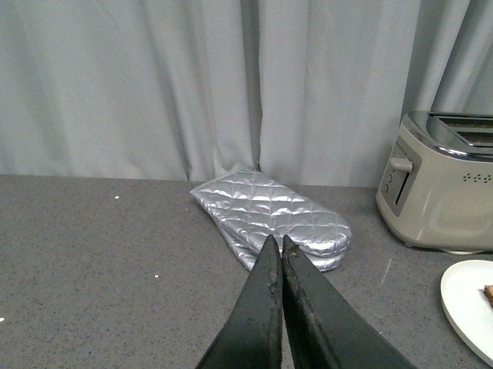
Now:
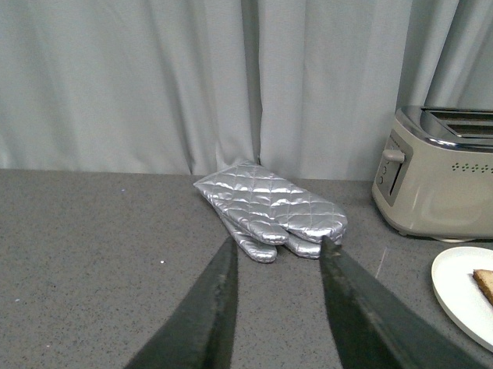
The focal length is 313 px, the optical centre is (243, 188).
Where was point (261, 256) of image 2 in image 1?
hidden
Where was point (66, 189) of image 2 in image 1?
[57, 196]
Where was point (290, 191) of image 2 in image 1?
[291, 199]
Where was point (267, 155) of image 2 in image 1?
[267, 161]
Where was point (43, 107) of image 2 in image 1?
[32, 111]
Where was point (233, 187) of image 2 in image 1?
[232, 195]
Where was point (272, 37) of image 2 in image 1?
[273, 39]
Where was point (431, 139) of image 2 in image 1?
[441, 148]
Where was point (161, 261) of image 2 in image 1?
[156, 276]
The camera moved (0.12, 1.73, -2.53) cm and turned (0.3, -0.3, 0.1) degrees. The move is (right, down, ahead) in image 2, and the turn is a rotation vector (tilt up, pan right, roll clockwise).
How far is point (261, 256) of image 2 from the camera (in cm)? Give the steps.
In image 1: hidden, so can't triangulate
Estimated depth ≈ 47.3 cm
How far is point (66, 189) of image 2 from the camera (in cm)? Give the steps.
In image 1: (57, 196)
Lens distortion: small
With the camera's turn undone = (57, 196) rotated by (-0.3, 0.3, -0.1) degrees = (59, 198)
Shift in y = 198 − 189 = 9 px, too small to triangulate
Estimated depth ≈ 63.2 cm
